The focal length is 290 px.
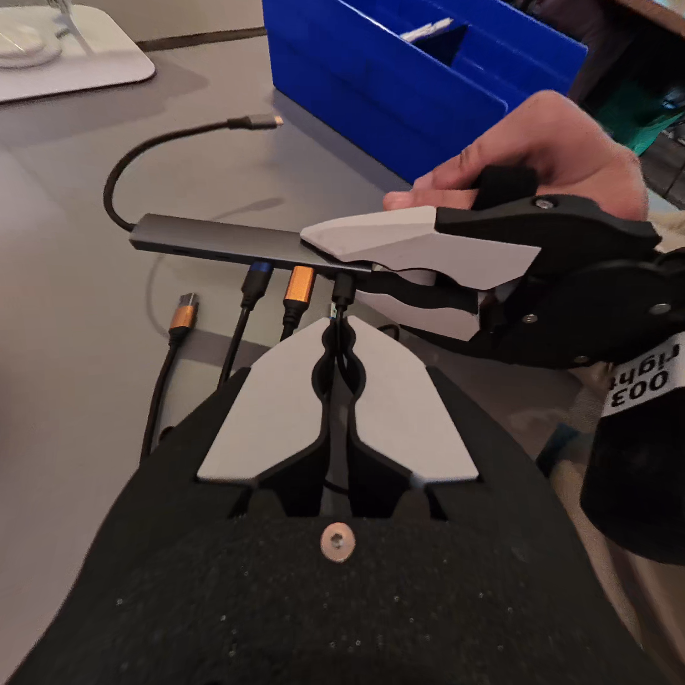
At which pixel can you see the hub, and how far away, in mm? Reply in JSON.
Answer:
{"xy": [229, 240], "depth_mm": 144}

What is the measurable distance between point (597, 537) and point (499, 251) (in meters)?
0.225

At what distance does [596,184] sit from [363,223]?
0.330 ft

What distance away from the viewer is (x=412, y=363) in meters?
0.097

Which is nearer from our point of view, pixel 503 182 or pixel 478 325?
pixel 503 182

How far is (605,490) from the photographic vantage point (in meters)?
0.096

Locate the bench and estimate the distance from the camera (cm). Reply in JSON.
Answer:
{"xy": [74, 222], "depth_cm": 22.3}

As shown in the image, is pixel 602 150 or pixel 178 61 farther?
pixel 178 61

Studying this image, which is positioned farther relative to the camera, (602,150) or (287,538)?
(602,150)

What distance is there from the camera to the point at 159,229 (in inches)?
5.73

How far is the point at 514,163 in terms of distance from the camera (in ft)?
0.408

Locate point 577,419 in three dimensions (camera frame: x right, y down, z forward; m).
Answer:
(0.191, 0.063, 0.234)

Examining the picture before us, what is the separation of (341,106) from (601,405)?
1.233 ft

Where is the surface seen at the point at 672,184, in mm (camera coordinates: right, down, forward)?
(2101, -1006, 1831)

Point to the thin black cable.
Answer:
[339, 355]

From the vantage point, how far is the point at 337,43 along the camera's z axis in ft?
0.865

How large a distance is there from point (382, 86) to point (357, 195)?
0.301 ft

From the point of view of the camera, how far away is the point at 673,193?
5.898 ft

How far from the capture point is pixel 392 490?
0.223 ft

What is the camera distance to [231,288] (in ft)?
0.733
